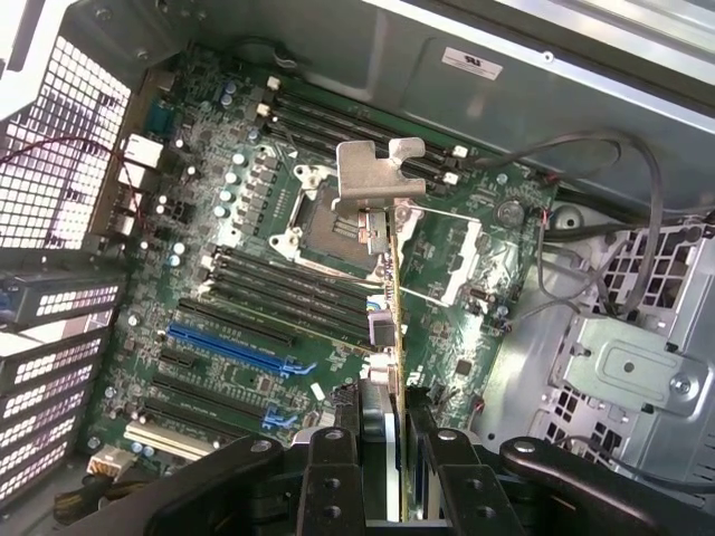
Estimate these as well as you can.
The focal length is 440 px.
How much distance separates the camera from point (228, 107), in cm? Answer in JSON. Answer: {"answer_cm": 32.7}
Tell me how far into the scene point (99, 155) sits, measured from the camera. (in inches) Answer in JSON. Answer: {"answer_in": 11.0}
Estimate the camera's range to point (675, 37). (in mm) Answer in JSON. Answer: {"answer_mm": 360}
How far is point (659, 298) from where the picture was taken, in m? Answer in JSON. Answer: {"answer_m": 0.282}
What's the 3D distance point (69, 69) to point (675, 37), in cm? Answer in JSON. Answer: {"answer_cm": 44.4}
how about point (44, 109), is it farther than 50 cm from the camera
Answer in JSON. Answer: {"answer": false}
